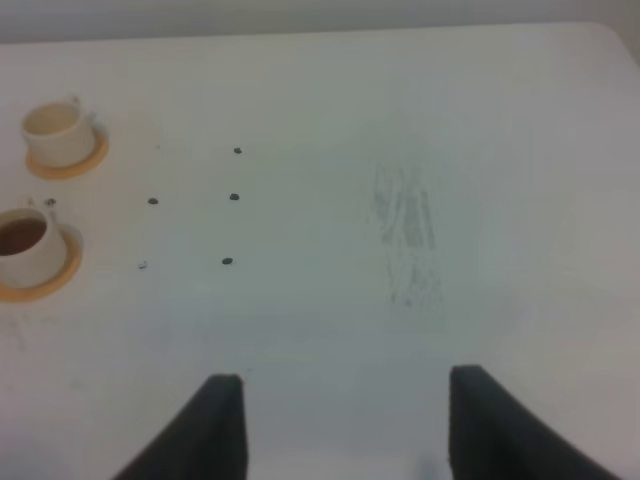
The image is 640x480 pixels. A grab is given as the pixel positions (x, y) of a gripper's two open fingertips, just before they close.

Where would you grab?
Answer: [[18, 158], [106, 129]]

